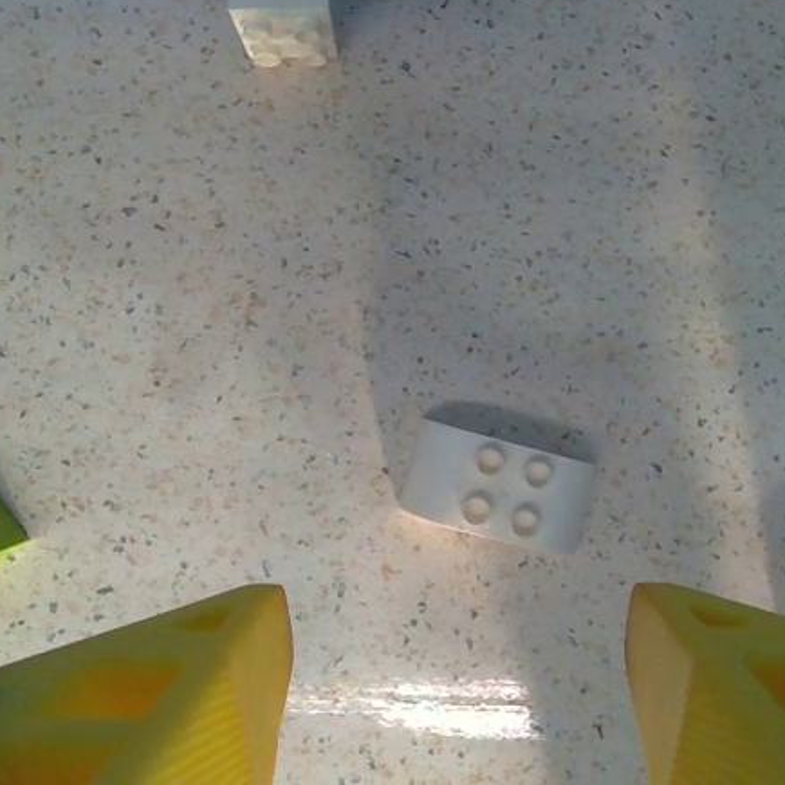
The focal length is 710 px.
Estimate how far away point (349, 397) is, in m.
0.25
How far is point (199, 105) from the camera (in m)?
0.25
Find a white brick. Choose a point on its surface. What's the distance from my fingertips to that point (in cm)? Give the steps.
Where the fingertips would meet: at (458, 621), depth ~ 9.3 cm
White brick: at (497, 480), depth ~ 22.7 cm
Ahead = object depth - fingertip depth = 22.7 - 9.3 = 13.4 cm
Right of the fingertips ~ 1.4 cm
Down from the fingertips ~ 0.4 cm
Distance = sqrt(ahead**2 + right**2 + down**2) = sqrt(13.4**2 + 1.4**2 + 0.4**2) = 13.5 cm
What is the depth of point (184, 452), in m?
0.24
